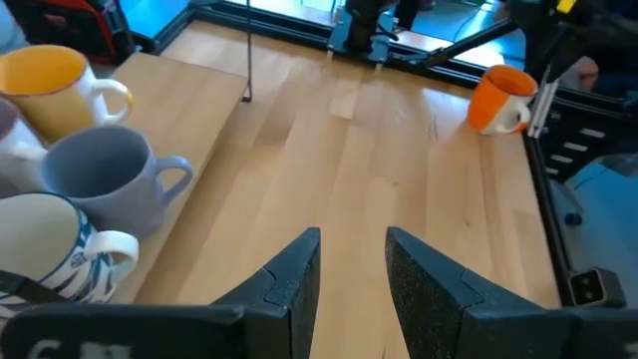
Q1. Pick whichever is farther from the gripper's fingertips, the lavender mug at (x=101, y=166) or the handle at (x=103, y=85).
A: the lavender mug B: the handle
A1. B

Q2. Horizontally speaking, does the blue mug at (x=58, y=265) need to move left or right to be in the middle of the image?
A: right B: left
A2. A

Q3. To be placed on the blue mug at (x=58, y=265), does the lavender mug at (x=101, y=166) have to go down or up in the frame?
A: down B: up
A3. A

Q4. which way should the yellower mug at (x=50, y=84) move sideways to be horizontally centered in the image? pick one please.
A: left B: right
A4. B

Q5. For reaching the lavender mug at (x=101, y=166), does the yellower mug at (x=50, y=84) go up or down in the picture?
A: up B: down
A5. B

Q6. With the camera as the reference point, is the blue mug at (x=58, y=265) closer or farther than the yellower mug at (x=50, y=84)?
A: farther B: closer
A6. B

